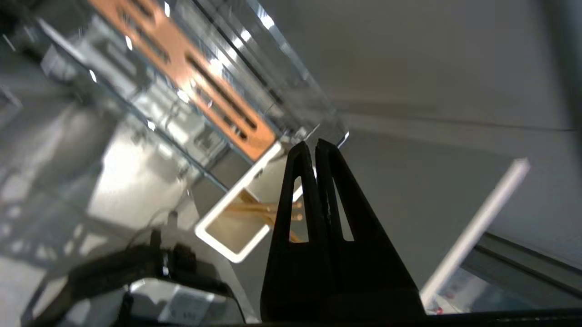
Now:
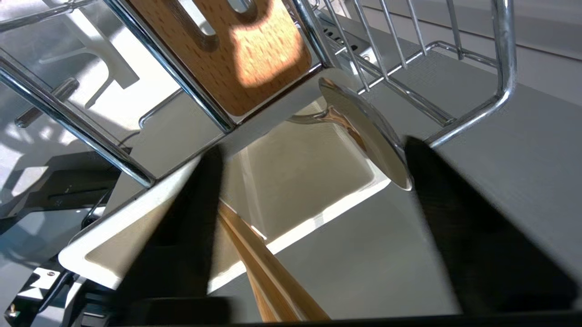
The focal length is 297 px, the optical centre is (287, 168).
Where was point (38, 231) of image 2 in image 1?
[84, 318]
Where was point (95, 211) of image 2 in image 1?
[130, 289]
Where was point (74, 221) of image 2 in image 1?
[114, 302]
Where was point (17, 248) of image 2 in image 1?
out of view
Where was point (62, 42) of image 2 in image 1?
[88, 172]
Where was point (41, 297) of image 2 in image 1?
out of view
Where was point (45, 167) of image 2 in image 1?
[65, 279]
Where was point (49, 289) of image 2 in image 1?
out of view
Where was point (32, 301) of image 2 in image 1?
out of view
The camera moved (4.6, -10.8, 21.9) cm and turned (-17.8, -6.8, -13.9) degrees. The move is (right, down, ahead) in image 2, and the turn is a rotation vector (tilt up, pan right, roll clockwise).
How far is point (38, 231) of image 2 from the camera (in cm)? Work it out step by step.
In image 1: (84, 318)
Lens distortion: small
Corrected for the turn = (84, 318) rotated by (17.8, 6.8, 13.9) degrees = (129, 169)
Parallax in x = 129 - 38 = 91 px
Pixels from centre = 129 - 287 = -158 px
Depth = (focal length · move right - pixels from centre · move ahead) / parallax = (297 · 4.6 - (-158) · 21.9) / 91 = (1366.2 - (-3460.2)) / 91 = 4826.4 / 91 = 53.0 cm
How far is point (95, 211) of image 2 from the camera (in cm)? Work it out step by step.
In image 1: (130, 289)
Lens distortion: small
Corrected for the turn = (130, 289) rotated by (17.8, 6.8, 13.9) degrees = (168, 156)
Parallax in x = 168 - 95 = 73 px
Pixels from centre = 168 - 287 = -119 px
Depth = (focal length · move right - pixels from centre · move ahead) / parallax = (297 · 4.6 - (-119) · 21.9) / 73 = (1366.2 - (-2606.1)) / 73 = 3972.3 / 73 = 54.4 cm
